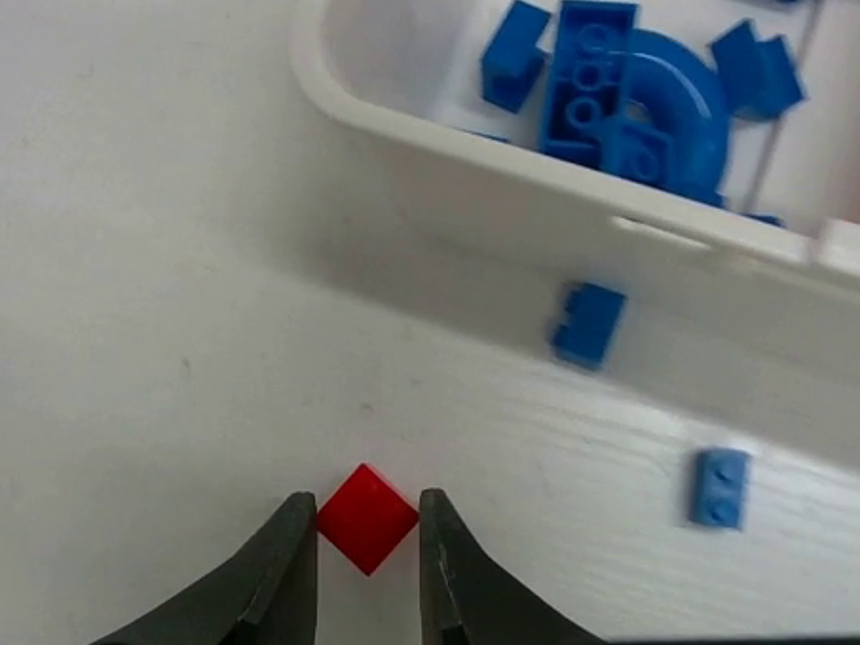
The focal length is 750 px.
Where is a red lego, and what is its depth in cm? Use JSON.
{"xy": [365, 518], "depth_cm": 14.5}
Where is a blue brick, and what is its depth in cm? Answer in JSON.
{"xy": [720, 471], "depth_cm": 14.4}
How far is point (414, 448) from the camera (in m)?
0.162
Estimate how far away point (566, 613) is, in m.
0.154
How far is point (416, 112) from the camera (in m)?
0.165
